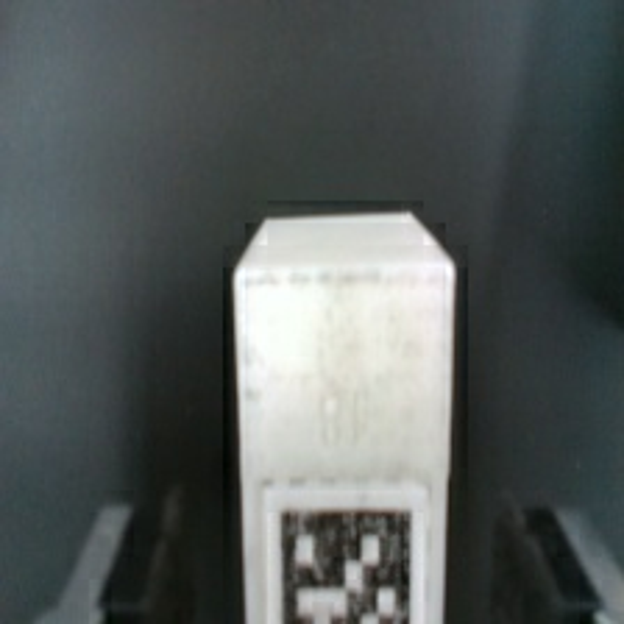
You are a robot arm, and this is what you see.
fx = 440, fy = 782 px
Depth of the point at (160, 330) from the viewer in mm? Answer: 92
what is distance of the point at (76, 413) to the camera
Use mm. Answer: 95
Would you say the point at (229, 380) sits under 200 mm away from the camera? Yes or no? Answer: yes
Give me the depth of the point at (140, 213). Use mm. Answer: 89
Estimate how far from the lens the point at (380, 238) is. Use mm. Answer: 72
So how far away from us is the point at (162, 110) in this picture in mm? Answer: 86
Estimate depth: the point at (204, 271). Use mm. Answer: 91
